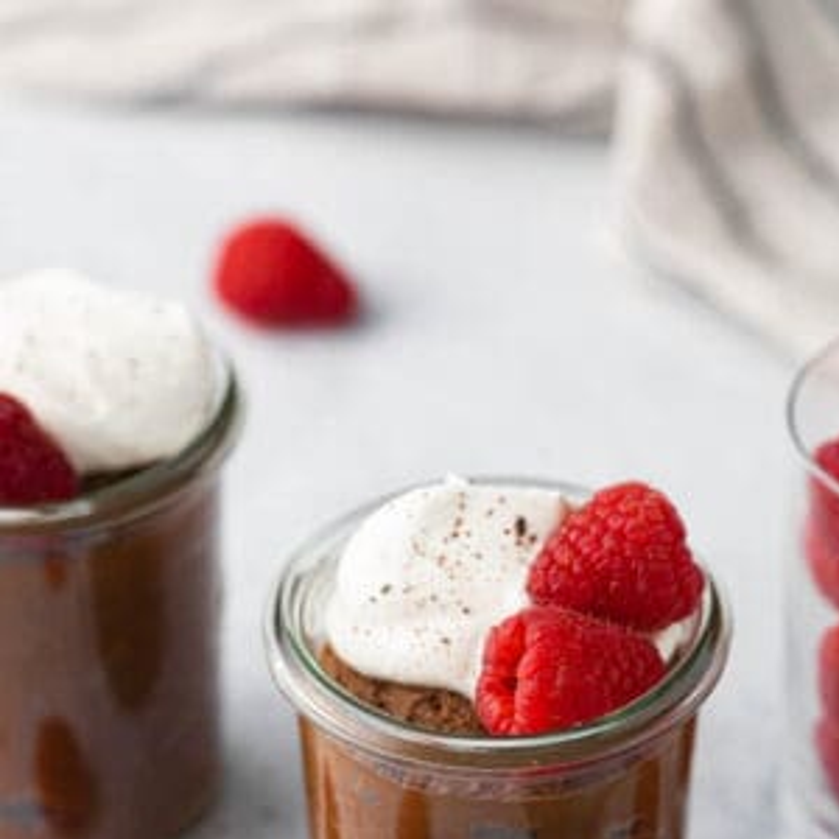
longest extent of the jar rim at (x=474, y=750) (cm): 6.6
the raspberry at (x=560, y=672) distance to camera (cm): 54.1
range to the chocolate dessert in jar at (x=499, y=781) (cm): 54.7
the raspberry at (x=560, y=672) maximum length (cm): 2.7
